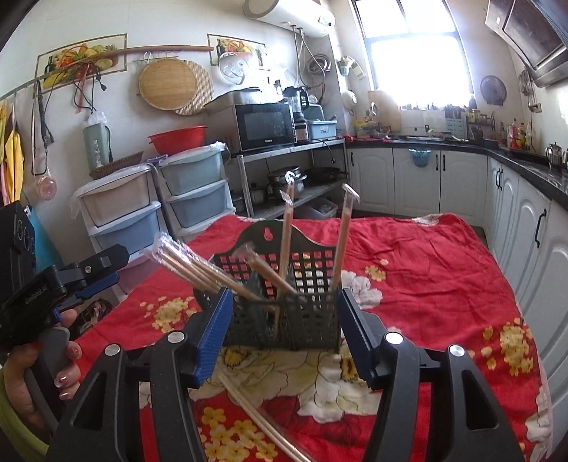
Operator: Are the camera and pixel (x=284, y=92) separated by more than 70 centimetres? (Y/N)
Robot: Y
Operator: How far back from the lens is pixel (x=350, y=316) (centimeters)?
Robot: approximately 9.3 centimetres
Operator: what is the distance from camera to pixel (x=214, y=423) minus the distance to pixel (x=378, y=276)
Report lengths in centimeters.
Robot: approximately -20.3 centimetres
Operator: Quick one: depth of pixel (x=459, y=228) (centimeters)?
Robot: approximately 44.7 centimetres
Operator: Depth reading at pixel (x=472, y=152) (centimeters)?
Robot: approximately 120.3 centimetres
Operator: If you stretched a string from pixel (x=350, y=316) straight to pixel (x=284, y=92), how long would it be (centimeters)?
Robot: approximately 168.2 centimetres
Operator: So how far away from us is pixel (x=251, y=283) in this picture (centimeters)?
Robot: approximately 28.1 centimetres
